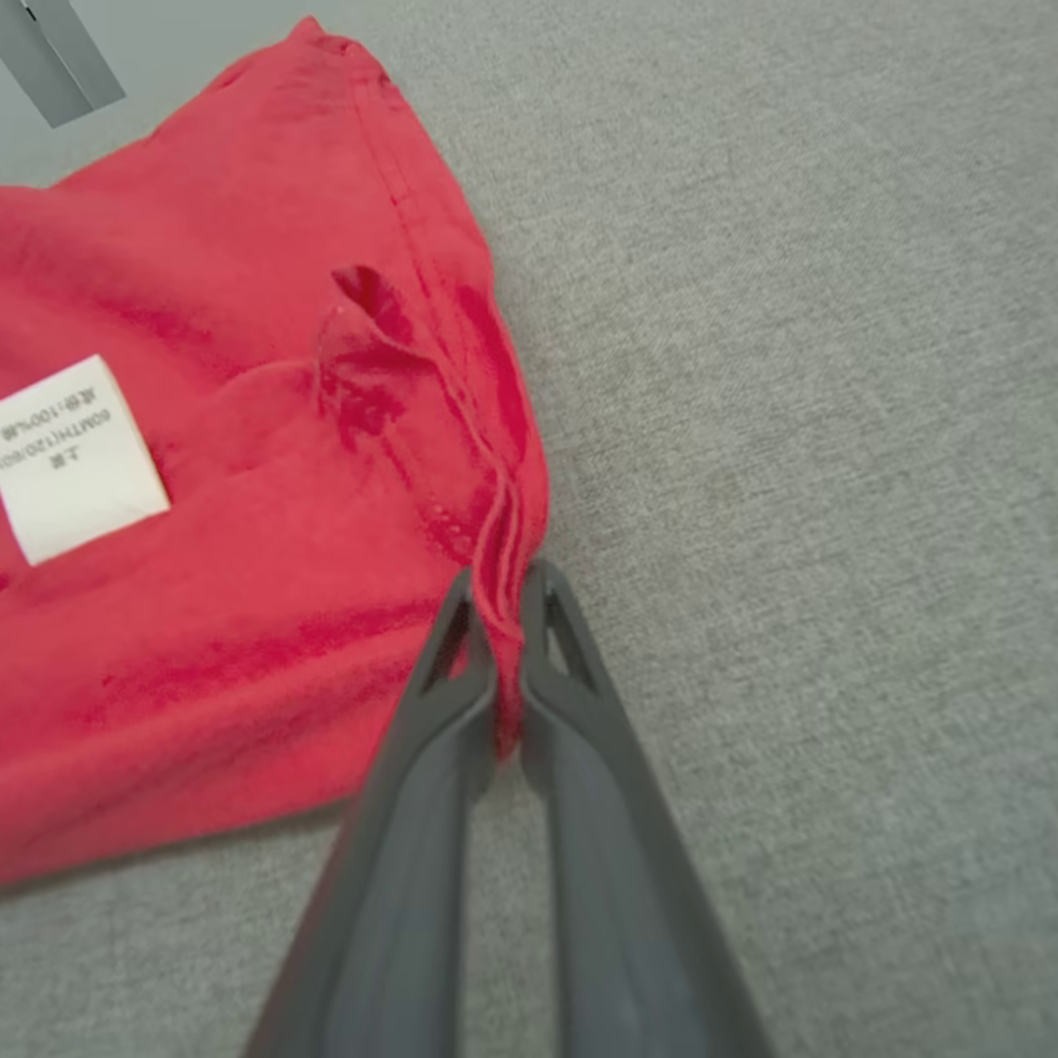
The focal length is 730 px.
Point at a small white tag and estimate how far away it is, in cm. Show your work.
Pixel: (60, 438)
Edges: (34, 384), (99, 535)
Apparent size = sqrt((99 - 34)**2 + (535 - 384)**2) = 164 px
Real size ~ 3.1 cm
Distance from the camera = focal length * real size / apparent size = 730 * 3.1 / 164 = 13.8 cm
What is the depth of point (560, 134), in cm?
19.2
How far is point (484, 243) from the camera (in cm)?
16.0
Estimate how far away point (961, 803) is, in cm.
9.3
